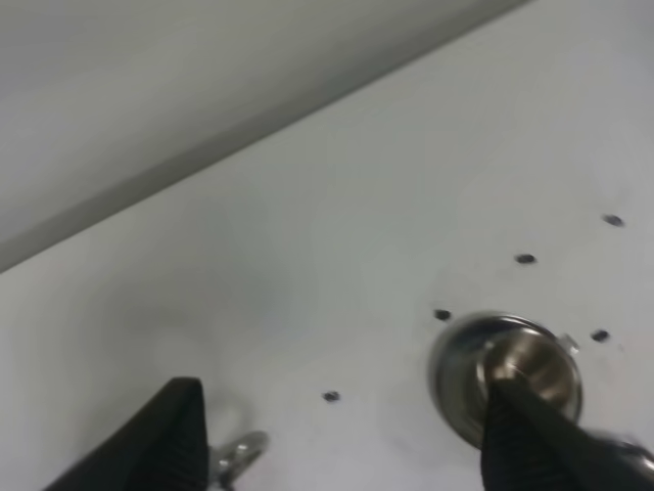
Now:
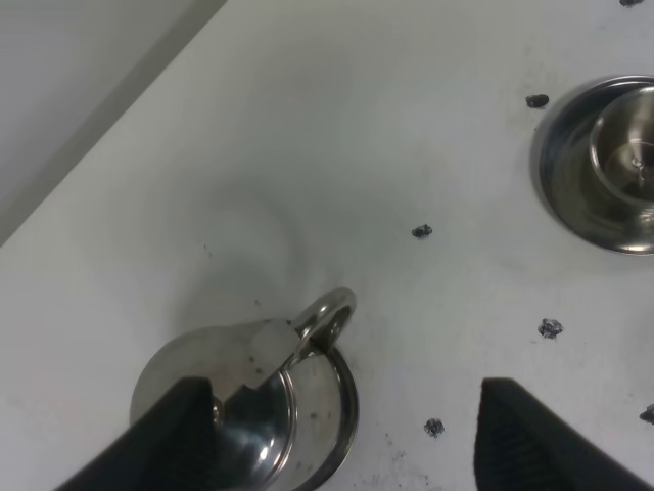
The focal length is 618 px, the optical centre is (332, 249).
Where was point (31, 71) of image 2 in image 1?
[23, 164]
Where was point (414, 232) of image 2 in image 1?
[324, 395]
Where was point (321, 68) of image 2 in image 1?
[279, 237]
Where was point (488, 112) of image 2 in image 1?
[405, 311]
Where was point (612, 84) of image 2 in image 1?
[502, 318]
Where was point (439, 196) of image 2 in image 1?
[352, 370]
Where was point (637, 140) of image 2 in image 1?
[512, 366]
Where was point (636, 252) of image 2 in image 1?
hidden
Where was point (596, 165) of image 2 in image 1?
[481, 380]
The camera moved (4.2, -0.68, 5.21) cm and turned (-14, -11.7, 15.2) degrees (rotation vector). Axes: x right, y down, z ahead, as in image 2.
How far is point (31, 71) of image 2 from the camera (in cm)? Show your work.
Match in image 1: (23, 164)
Lens distortion: small
Corrected for the turn = (23, 164) rotated by (14, 11.7, -15.2) degrees = (126, 84)
Parallax in x = 126 − 31 = 95 px
Pixels from centre = 126 − 332 = -206 px
Depth = (focal length × move right − pixels from centre × move ahead) / parallax = (618 × 4.2 − (-206) × 5.21) / 95 = (2595.6 − (-1073.26)) / 95 = 3668.86 / 95 = 38.6 cm
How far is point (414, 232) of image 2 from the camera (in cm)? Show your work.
Match in image 1: (324, 395)
Lens distortion: small
Corrected for the turn = (324, 395) rotated by (14, 11.7, -15.2) degrees = (468, 224)
Parallax in x = 468 − 414 = 54 px
Pixels from centre = 468 − 332 = 136 px
Depth = (focal length × move right − pixels from centre × move ahead) / parallax = (618 × 4.2 − 136 × 5.21) / 54 = (2595.6 − 708.56) / 54 = 1887.04 / 54 = 34.9 cm
